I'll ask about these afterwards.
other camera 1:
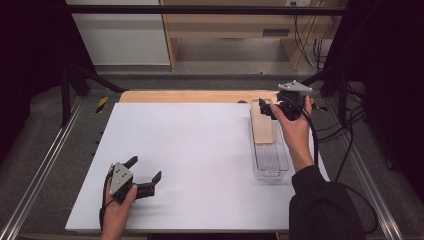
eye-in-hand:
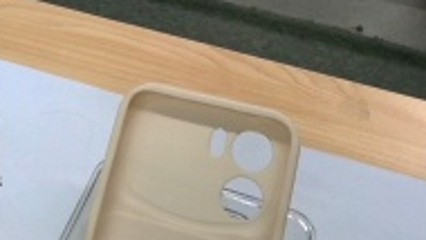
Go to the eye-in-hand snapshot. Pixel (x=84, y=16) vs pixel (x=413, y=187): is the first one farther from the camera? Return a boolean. true
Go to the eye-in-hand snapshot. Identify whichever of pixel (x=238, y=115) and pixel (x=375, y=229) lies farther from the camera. pixel (x=375, y=229)
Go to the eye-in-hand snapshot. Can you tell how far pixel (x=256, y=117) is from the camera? 21.9 centimeters
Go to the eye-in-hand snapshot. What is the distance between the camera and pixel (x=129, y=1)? 142.5 centimeters
